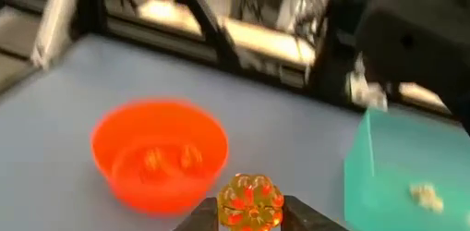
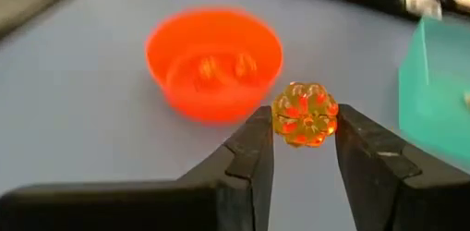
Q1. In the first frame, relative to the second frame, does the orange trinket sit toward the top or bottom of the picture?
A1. bottom

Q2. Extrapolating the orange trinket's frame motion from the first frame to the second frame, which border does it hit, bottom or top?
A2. top

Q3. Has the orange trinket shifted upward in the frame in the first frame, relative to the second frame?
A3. no

